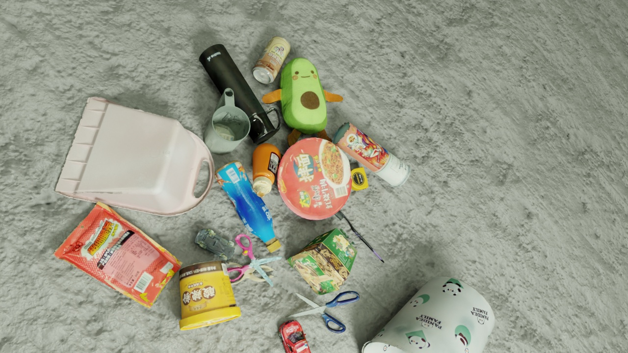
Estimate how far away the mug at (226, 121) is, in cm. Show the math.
Edges: (233, 91), (206, 145)
Real size across the line of sight ≈ 13.4 cm
Size in the image = √((233 - 206)² + (145 - 91)²) = 60 px
Focal length ≈ 450 px
Depth = focal length × real size / size in the image = 450 × 13.4 / 60 = 100.5 cm
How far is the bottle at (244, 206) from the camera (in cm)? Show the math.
Edges: (224, 164), (275, 250)
Real size across the line of sight ≈ 22.2 cm
Size in the image = √((275 - 224)² + (250 - 164)²) = 100 px
Depth = focal length × real size / size in the image = 450 × 22.2 / 100 = 99.9 cm
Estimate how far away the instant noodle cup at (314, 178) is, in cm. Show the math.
Edges: (314, 137), (314, 220)
Real size across the line of sight ≈ 19.8 cm
Size in the image = 220 - 137 = 83 px
Depth = focal length × real size / size in the image = 450 × 19.8 / 83 = 107.3 cm
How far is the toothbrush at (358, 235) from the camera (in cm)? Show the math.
Edges: (336, 212), (383, 260)
Real size across the line of sight ≈ 16.8 cm
Size in the image = √((383 - 336)² + (260 - 212)²) = 67 px
Depth = focal length × real size / size in the image = 450 × 16.8 / 67 = 112.8 cm
